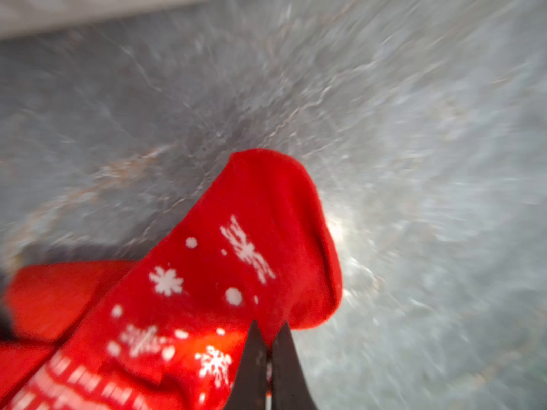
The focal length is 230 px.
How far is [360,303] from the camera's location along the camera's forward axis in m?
0.143

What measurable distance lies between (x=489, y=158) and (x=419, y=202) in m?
0.040

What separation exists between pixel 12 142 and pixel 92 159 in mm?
31

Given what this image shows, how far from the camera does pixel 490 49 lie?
10.9 centimetres

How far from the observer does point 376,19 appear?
9.8 cm

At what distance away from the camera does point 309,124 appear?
10.7 cm

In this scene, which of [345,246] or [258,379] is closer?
[258,379]

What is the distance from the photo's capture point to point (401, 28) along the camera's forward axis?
10.1 centimetres

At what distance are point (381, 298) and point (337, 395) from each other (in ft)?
0.254

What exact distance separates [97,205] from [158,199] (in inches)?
1.11

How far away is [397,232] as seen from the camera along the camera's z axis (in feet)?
0.431

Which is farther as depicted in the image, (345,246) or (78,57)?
(345,246)

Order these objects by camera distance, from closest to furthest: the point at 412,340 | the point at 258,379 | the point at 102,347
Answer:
the point at 258,379
the point at 102,347
the point at 412,340

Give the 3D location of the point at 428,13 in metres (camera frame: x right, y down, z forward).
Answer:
(0.066, -0.077, 0.101)

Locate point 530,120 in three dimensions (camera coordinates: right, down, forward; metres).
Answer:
(0.130, -0.040, 0.123)

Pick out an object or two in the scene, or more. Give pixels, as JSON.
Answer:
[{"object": "red snowflake-patterned fabric sock", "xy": [243, 230]}]

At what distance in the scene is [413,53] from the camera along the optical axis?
0.343ft

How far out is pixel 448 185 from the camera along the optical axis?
127 mm
